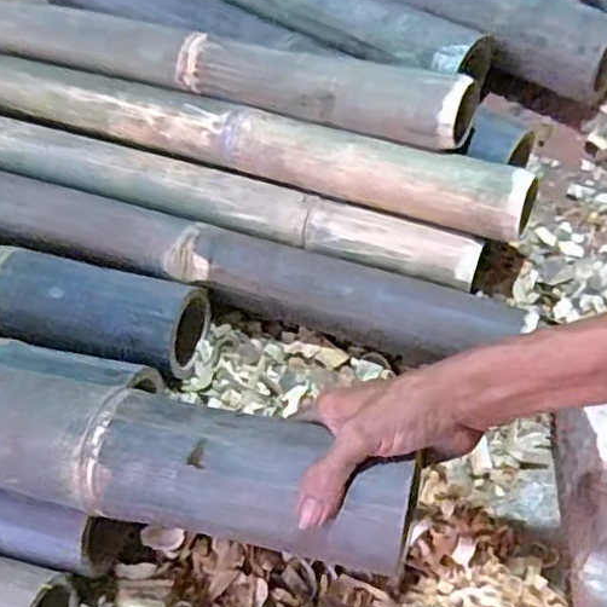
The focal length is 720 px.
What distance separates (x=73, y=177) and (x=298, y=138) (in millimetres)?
209

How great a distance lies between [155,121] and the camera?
0.64 m

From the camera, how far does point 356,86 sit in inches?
22.18

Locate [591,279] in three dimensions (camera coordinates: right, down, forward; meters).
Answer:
(0.234, -0.019, 0.578)

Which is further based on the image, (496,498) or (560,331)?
(496,498)

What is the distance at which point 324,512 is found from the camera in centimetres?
37.4

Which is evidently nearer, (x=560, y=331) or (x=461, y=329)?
(x=560, y=331)

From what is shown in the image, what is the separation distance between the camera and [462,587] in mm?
473

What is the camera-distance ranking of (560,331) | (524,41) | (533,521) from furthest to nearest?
(524,41) → (533,521) → (560,331)

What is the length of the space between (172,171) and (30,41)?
249mm

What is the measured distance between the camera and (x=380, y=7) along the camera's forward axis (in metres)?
0.67

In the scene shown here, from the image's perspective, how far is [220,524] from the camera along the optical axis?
402 mm

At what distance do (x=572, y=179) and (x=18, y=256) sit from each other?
1.564 feet

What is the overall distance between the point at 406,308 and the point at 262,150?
0.608 ft

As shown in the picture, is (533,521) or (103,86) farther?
(103,86)

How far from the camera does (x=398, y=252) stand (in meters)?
0.56

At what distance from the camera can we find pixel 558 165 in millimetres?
644

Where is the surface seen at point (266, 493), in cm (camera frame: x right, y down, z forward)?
(-2.0, 10.4, 39.3)

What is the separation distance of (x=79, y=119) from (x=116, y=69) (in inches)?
2.47

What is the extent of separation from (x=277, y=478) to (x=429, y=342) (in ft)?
0.58

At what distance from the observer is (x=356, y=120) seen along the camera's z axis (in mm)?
575

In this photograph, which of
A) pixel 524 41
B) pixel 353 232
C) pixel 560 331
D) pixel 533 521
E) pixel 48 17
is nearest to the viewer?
pixel 560 331

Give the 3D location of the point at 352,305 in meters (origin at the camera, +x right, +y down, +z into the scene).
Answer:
(0.037, 0.001, 0.533)
